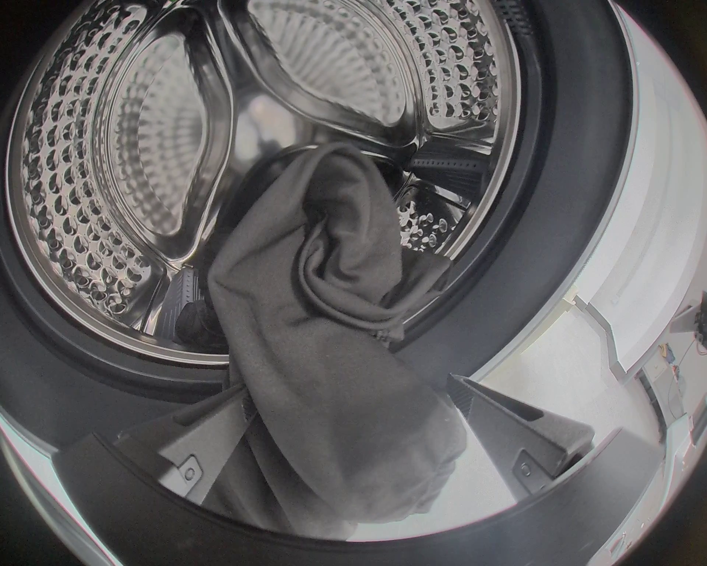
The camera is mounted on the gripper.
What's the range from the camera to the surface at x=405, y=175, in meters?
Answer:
It's 0.315 meters away.
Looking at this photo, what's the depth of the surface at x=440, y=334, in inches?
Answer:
That's 5.3 inches.
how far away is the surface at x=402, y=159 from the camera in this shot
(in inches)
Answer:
Close to 11.5 inches.
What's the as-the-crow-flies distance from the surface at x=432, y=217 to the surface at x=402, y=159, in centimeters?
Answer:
roughly 12.0 centimeters
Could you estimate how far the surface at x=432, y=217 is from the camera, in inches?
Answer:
Somewhere near 10.9 inches.
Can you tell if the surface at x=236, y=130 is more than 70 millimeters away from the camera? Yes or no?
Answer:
yes
